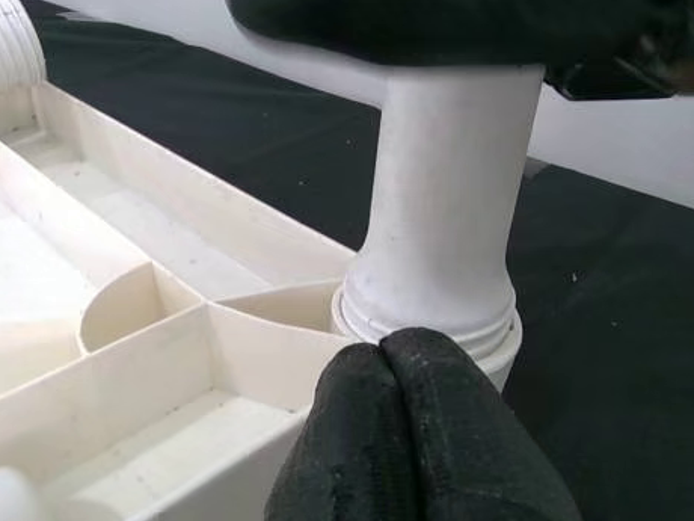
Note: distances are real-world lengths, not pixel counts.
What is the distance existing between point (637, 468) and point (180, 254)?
0.174 m

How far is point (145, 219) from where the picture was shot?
26.1 cm

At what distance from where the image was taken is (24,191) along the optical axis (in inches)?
9.62

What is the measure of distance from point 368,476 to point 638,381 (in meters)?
0.177

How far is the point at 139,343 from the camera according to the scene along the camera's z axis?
14.8 centimetres

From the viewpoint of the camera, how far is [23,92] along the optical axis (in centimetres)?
32.4

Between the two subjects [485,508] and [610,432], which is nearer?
[485,508]

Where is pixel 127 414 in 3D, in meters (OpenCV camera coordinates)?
(-0.056, 0.040, 0.152)

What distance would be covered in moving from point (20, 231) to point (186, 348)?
0.125m

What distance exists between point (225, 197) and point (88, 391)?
0.103 meters

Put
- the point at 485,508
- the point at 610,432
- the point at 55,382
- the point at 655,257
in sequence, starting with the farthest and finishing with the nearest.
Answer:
the point at 655,257 > the point at 610,432 > the point at 55,382 > the point at 485,508

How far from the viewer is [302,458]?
0.067 meters

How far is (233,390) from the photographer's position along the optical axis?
17.0 cm

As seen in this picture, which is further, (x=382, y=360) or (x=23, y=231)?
(x=23, y=231)

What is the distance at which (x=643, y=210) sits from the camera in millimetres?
328

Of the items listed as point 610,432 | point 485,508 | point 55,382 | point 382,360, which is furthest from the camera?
point 610,432

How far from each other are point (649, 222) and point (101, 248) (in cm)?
26.4

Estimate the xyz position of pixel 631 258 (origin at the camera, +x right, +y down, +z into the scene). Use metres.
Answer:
(0.132, 0.000, 0.281)

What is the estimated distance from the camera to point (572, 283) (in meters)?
0.258

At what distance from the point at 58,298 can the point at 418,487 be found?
178 mm

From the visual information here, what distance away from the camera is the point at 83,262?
8.42 inches

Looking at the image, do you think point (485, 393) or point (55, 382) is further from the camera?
point (55, 382)

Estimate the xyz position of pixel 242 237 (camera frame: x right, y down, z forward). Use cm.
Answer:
(-3.8, -0.7, 22.5)
